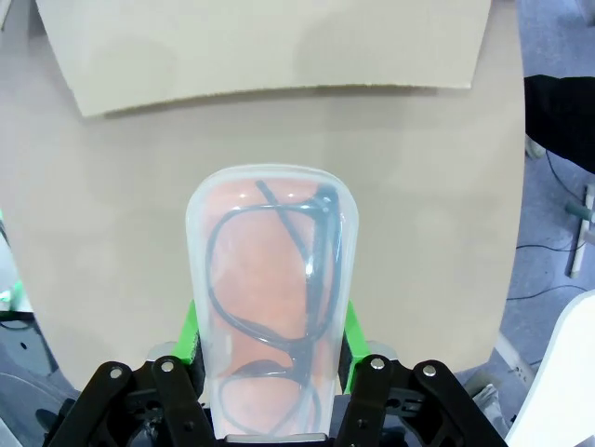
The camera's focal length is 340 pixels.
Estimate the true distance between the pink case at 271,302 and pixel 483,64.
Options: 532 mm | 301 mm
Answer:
301 mm
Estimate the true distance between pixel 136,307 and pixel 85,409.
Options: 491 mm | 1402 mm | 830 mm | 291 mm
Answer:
291 mm
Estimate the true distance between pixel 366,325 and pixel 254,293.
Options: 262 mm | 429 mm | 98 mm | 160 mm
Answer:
262 mm
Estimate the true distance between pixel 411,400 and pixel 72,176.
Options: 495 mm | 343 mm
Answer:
343 mm
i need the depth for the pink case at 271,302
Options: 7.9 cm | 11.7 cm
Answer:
11.7 cm
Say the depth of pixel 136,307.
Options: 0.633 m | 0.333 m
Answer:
0.333 m
